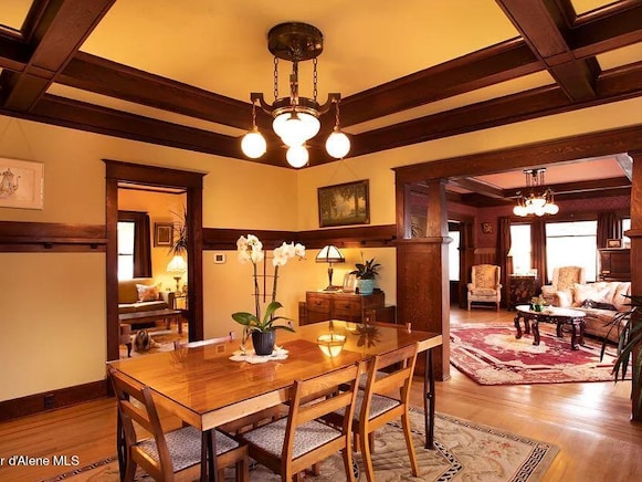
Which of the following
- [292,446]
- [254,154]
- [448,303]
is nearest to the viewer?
[292,446]

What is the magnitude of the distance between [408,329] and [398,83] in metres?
2.04

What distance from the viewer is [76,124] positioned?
3720mm

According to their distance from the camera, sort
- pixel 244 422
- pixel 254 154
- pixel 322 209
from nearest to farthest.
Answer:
pixel 244 422, pixel 254 154, pixel 322 209

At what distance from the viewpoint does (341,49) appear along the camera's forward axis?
2903mm

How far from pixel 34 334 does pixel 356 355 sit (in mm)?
2866

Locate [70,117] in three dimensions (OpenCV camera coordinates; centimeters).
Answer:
(-225, -111, 367)

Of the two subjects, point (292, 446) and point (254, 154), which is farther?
point (254, 154)

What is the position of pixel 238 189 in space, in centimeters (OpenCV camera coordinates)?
(-101, -63, 500)

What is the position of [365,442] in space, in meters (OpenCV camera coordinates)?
(0.24, 1.07, 2.18)

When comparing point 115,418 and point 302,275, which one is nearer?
point 115,418

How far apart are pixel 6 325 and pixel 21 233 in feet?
2.49

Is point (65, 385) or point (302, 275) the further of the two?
point (302, 275)

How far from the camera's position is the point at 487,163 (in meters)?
3.93

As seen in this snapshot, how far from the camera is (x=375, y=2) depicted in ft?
7.76

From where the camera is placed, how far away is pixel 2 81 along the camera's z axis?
3234 millimetres

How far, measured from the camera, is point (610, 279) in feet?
25.1

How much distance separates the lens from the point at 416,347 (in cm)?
245

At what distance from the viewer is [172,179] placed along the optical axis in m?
4.33

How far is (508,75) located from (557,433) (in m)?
2.65

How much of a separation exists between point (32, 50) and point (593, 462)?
14.2ft

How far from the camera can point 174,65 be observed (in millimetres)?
3113

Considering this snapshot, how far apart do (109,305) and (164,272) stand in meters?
4.89
